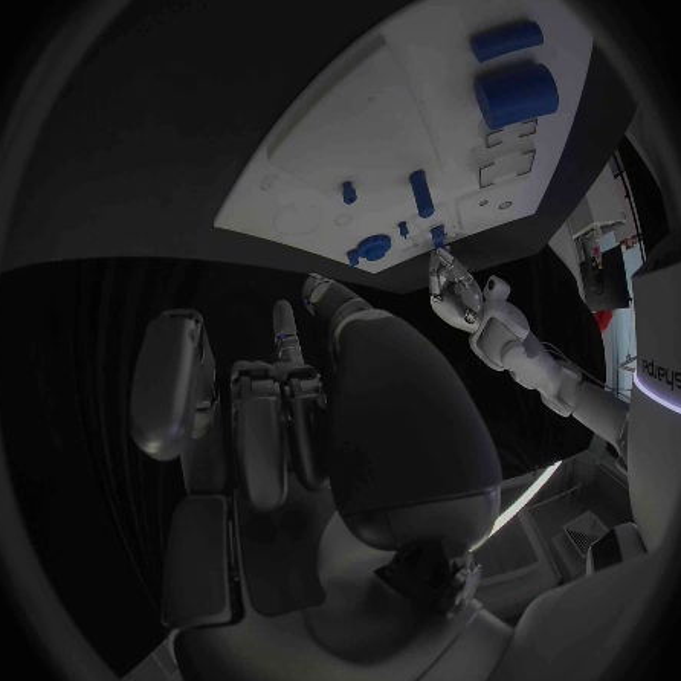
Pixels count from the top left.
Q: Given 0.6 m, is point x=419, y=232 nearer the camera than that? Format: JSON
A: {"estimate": true}
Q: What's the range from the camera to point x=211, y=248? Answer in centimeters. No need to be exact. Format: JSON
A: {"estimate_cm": 25}
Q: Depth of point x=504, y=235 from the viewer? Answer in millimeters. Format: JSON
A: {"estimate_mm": 374}
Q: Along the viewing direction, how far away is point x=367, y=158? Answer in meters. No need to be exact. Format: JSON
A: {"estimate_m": 0.15}
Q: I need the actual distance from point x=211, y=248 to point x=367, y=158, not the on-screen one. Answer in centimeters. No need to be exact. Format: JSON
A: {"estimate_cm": 23}
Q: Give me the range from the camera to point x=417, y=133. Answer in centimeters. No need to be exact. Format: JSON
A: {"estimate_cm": 13}
